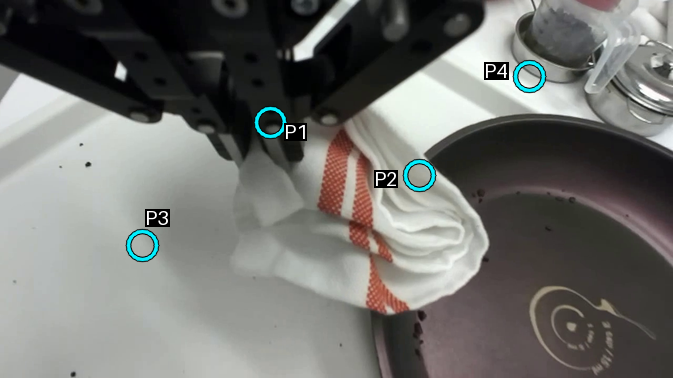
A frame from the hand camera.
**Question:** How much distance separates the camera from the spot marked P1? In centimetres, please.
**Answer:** 12.7

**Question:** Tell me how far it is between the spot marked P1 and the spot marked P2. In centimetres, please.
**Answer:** 6.9

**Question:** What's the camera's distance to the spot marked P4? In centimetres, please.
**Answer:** 42.1

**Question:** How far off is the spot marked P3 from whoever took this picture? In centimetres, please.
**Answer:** 27.7

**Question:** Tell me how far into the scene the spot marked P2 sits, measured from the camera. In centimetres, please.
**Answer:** 16.3

